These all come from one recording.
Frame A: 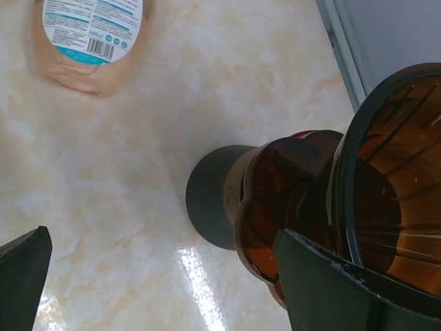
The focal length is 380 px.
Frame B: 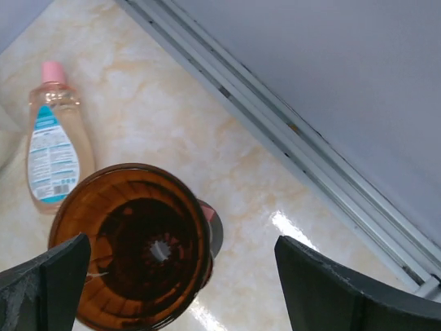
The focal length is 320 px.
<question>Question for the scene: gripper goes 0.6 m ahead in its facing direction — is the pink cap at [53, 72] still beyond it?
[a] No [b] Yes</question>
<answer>[a]</answer>
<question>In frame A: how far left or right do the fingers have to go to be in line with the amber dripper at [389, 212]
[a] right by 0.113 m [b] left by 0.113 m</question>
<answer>[a]</answer>
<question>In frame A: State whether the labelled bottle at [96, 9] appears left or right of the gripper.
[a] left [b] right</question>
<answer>[a]</answer>
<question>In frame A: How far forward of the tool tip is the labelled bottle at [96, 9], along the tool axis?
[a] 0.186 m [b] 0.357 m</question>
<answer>[a]</answer>
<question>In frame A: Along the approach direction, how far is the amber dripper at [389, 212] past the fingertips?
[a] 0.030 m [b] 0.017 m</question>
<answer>[a]</answer>
